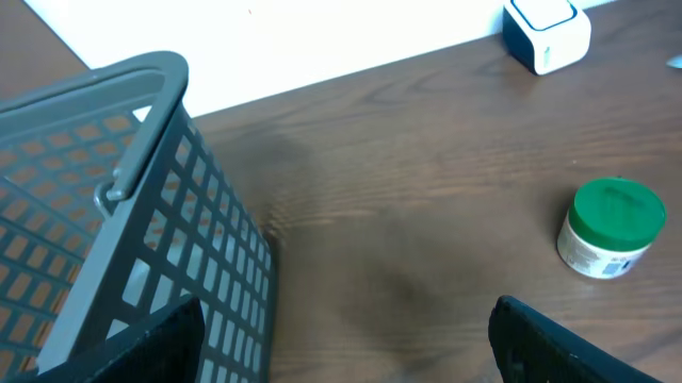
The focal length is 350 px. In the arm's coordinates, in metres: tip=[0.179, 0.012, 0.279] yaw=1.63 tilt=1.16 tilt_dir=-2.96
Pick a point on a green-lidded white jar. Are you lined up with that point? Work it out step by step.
Green-lidded white jar: pixel (614, 221)
Where the gripper would land, going straight down: below the image
Offset right in the image ≈ 0.184 m
Offset up in the image ≈ 0.134 m
Image right, in the arm's axes = (cos(yaw), sin(yaw)) = (cos(1.63), sin(1.63)) = (-0.059, 0.998)
Image up, in the arm's axes = (-sin(yaw), cos(yaw)) = (-0.998, -0.059)
Move = offset right × image right + offset up × image up = 0.184 × (-0.059, 0.998) + 0.134 × (-0.998, -0.059) = (-0.145, 0.176) m
Target = tip + move = (0.179, 0.012) + (-0.145, 0.176) = (0.034, 0.188) m
Distance to move = √((-0.145)² + 0.176²) = 0.228 m
Lined up (within 0.02 m)? 0.228 ≥ 0.02, so no
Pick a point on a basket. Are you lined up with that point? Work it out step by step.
Basket: pixel (162, 206)
Where the gripper would land, going straight down: below the image
Offset right in the image ≈ -0.141 m
Offset up in the image ≈ 0.103 m
Image right, in the arm's axes = (cos(yaw), sin(yaw)) = (cos(1.63), sin(1.63)) = (-0.059, 0.998)
Image up, in the arm's axes = (-sin(yaw), cos(yaw)) = (-0.998, -0.059)
Move = offset right × image right + offset up × image up = -0.141 × (-0.059, 0.998) + 0.103 × (-0.998, -0.059) = (-0.094, -0.147) m
Target = tip + move = (0.179, 0.012) + (-0.094, -0.147) = (0.085, -0.135) m
Distance to move = √((-0.094)² + (-0.147)²) = 0.174 m
Lined up (within 0.02 m)? 0.174 ≥ 0.02, so no
